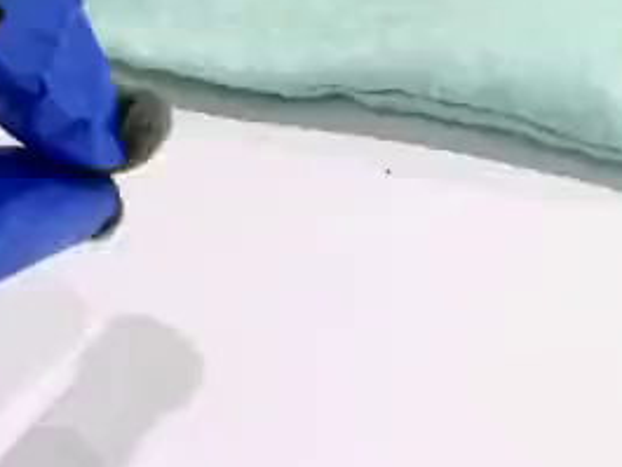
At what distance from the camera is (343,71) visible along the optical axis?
138mm

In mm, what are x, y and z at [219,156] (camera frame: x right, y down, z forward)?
(-15, -12, 148)

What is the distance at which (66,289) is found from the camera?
139 mm

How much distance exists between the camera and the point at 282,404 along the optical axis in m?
0.114

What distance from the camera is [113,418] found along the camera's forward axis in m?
0.121

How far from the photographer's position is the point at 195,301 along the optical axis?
13.0 centimetres

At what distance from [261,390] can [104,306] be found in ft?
0.104

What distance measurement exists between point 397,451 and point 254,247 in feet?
0.130

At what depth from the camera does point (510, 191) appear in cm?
12.5

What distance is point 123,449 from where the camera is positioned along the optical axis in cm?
11.7

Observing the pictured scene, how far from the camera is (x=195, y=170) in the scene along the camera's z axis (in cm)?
14.7

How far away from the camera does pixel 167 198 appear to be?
145 mm

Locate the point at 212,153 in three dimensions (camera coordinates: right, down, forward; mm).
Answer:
(-16, -13, 148)

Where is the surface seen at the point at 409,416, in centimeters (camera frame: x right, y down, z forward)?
(1.1, 2.1, 10.8)

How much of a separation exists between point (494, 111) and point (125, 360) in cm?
6.0

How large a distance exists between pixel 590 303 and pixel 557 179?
0.065 ft

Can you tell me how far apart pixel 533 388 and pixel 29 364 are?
0.071 m
